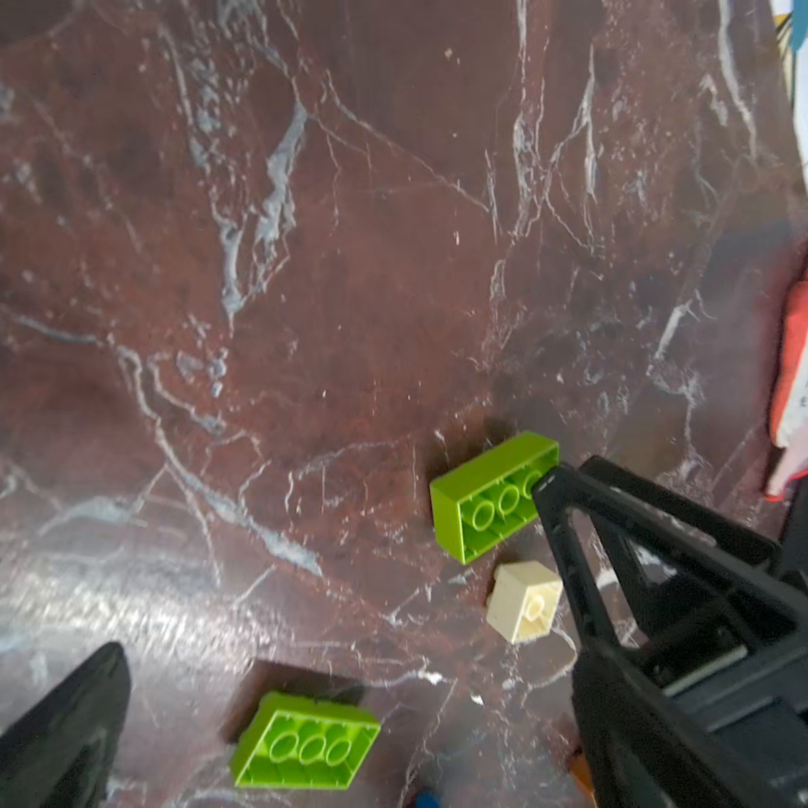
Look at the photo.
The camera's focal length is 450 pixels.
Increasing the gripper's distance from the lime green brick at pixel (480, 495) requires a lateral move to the left.
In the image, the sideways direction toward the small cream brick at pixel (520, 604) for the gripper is right.
